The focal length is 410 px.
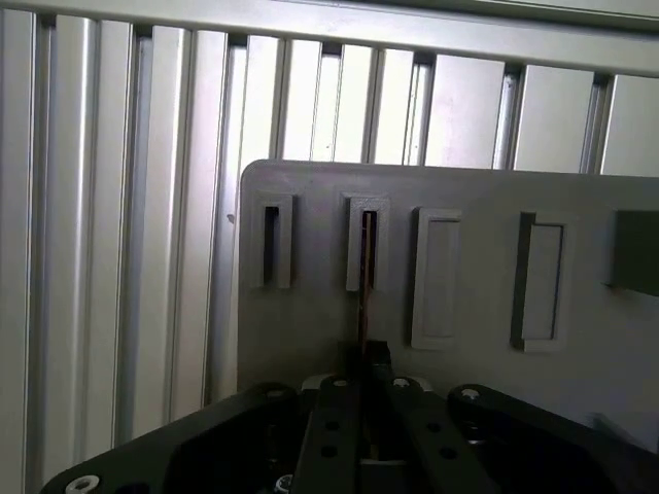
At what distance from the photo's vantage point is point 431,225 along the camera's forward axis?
0.166m

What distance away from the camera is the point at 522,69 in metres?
0.175

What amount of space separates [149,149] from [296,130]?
63 millimetres

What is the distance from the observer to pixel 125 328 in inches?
7.20

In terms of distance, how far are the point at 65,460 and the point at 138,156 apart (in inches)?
5.68

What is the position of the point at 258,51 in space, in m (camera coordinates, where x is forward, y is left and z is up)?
(0.171, 0.030, 0.084)

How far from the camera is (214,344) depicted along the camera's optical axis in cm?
18.3

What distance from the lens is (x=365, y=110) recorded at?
174 mm

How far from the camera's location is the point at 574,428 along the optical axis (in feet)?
0.295

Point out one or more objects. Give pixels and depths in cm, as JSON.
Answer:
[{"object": "grey holder", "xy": [309, 320], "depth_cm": 17.3}]

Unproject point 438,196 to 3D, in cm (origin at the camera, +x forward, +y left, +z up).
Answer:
(16.9, -4.5, 2.3)

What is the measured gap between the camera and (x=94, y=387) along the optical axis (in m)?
0.184

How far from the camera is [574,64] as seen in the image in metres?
0.174

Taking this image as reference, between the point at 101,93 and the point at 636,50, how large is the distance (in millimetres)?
230

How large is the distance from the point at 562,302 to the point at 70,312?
21.4 centimetres

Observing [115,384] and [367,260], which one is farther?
[115,384]
